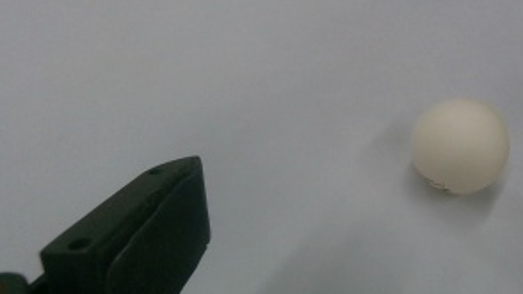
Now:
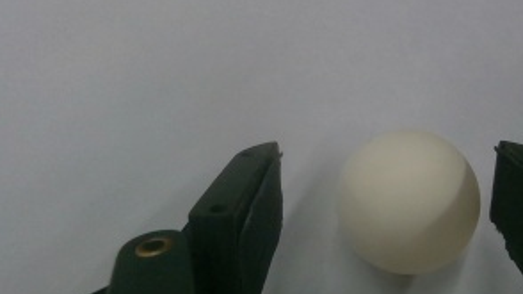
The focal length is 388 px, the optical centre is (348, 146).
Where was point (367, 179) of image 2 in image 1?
[437, 122]
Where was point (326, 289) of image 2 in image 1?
[399, 206]
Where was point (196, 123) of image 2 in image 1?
[312, 97]
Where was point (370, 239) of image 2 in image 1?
[436, 162]
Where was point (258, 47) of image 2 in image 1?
[354, 54]
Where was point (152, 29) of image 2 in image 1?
[281, 36]
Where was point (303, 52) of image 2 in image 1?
[386, 61]
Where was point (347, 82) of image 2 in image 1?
[417, 84]
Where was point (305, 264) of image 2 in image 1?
[385, 189]
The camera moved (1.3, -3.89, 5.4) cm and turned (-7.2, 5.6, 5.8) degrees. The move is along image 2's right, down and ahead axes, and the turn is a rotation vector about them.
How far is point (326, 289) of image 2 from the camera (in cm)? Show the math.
Match in image 1: (399, 206)
Lens distortion: small
Corrected for the turn = (399, 206) rotated by (7.2, -5.6, -5.8) degrees = (364, 153)
Disparity in y = 153 - 289 = -136 px
Pixels from centre = 153 - 146 = 7 px
Depth = (focal length * move down - pixels from centre * move ahead) / disparity = (388 * (-3.89) - 7 * 5.4) / (-136) = (-1509.32 - 37.8) / (-136) = -1547.12 / (-136) = 11.4 cm
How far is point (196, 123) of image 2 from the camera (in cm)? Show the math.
Match in image 1: (312, 97)
Lens distortion: small
Corrected for the turn = (312, 97) rotated by (7.2, -5.6, -5.8) degrees = (264, 51)
Disparity in y = 51 - 123 = -72 px
Pixels from centre = 51 - 146 = -95 px
Depth = (focal length * move down - pixels from centre * move ahead) / disparity = (388 * (-3.89) - (-95) * 5.4) / (-72) = (-1509.32 - (-513)) / (-72) = -996.32 / (-72) = 13.8 cm
